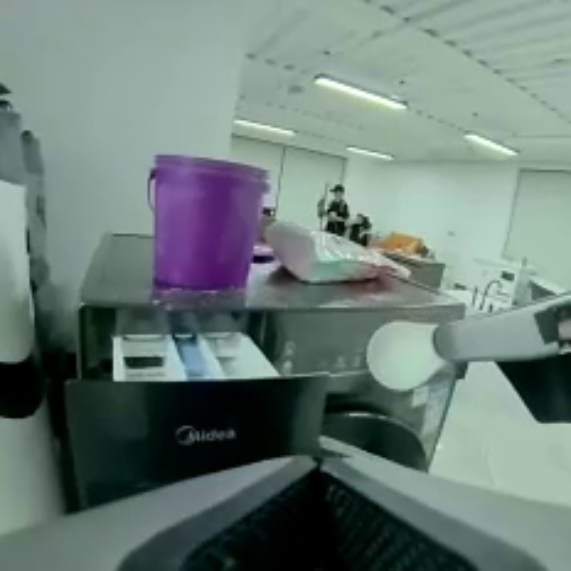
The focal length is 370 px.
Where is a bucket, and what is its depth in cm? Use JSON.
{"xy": [203, 203], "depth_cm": 44.5}
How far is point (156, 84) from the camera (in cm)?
157.6
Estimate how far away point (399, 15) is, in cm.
254.8
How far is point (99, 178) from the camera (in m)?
1.564
